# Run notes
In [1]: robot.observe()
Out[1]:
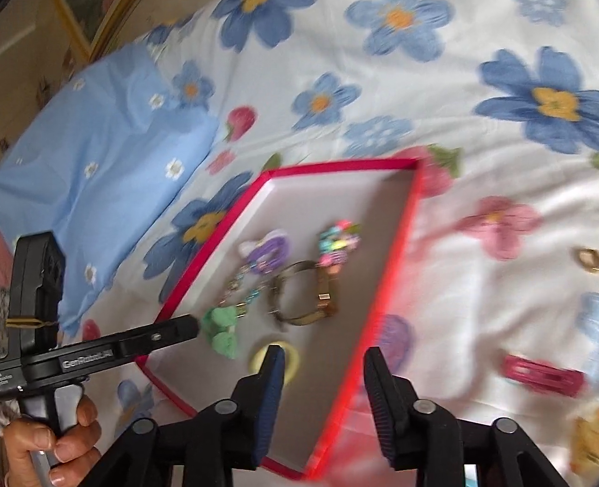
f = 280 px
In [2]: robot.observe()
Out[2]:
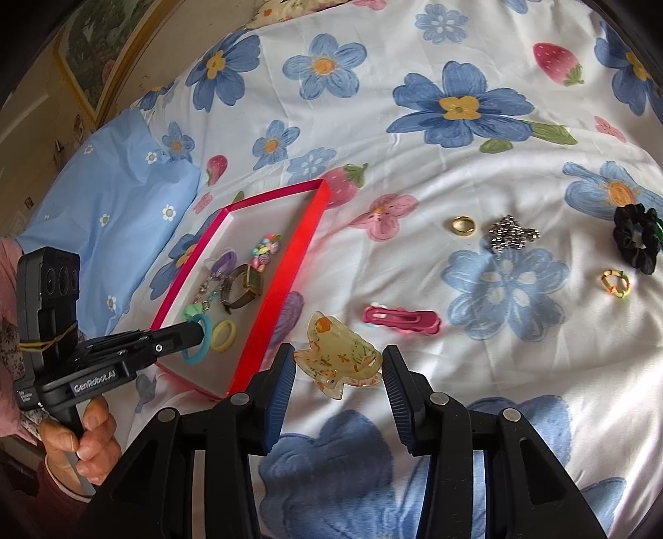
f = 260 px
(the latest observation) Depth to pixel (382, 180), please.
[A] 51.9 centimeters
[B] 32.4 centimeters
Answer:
B
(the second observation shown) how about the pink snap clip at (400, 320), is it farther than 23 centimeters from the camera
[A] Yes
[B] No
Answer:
B
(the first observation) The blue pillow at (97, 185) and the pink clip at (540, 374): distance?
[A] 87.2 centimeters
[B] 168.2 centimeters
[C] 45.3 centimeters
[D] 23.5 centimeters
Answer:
A
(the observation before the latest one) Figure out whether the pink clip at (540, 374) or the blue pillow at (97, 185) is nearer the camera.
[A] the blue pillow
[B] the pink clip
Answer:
B
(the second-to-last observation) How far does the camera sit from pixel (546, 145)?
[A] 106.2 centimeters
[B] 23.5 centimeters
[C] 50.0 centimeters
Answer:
B
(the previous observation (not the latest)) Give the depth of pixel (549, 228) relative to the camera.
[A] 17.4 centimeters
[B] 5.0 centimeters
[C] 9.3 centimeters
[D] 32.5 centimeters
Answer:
A
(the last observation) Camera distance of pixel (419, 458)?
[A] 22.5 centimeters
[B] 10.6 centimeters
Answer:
B
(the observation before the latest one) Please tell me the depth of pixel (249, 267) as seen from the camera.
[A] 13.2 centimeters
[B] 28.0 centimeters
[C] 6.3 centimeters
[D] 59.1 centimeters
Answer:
B
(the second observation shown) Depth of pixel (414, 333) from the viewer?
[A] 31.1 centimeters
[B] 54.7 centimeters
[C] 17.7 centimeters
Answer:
C
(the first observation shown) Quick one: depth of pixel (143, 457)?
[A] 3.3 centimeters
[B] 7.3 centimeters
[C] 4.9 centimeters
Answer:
C
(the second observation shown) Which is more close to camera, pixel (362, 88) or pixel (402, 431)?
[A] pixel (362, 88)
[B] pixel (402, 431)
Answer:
B
